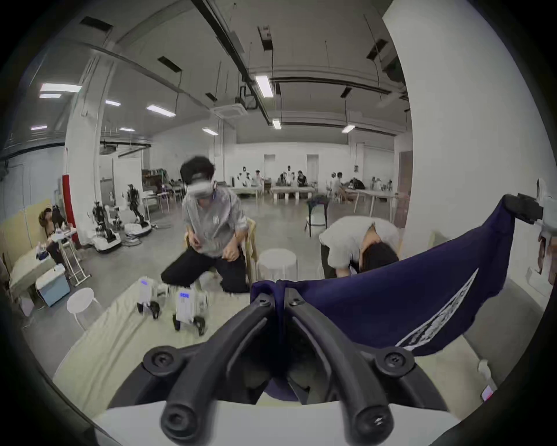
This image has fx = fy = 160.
**Question:** Please tell me the depth of point 202,334 as seen from the camera. I need it in feet. Round it. Digits only.
**Answer:** 2

**Question:** I want the depth gap: how far behind point 305,78 is point 156,209 (feet)? Round it. Digits only.
**Answer:** 8

**Question:** Along the optical axis, what's the offset from point 186,326 to point 275,172 (feet)? Round it. Digits only.
**Answer:** 27

**Question:** What is the Euclidean distance between point 151,235 and point 275,172 (feet)? Round it. Digits only.
**Answer:** 23

